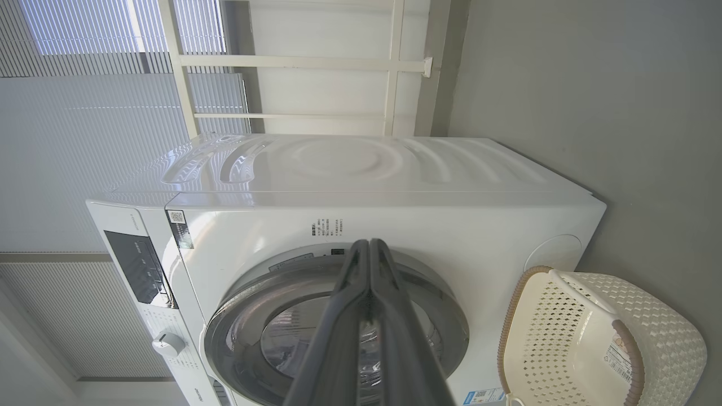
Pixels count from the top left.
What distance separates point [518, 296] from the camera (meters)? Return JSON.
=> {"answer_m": 0.471}
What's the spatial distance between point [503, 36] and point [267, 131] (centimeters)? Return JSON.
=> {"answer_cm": 78.6}
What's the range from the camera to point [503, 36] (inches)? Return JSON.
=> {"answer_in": 25.8}
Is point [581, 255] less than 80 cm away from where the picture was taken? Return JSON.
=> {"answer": true}
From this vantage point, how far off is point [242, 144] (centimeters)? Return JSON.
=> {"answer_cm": 57.6}
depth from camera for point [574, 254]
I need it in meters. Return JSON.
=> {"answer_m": 0.453}
